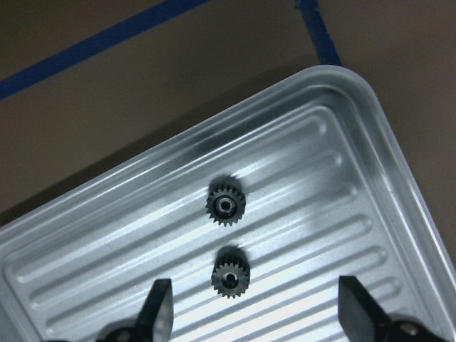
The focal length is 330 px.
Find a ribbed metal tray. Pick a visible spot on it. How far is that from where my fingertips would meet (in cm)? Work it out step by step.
Where the fingertips would meet: at (253, 290), depth ≈ 16.0 cm
Ribbed metal tray: at (335, 135), depth ≈ 18.0 cm
Ahead = object depth − fingertip depth = 18.0 − 16.0 = 2.0 cm
Right of the fingertips ≈ 4.6 cm
Down from the fingertips ≈ -7.7 cm
Total distance = √(ahead² + right² + down²) = √(2.0² + 4.6² + (-7.7)²) = 9.2 cm
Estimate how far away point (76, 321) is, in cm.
20.4
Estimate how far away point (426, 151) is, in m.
0.18
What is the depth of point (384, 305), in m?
0.19
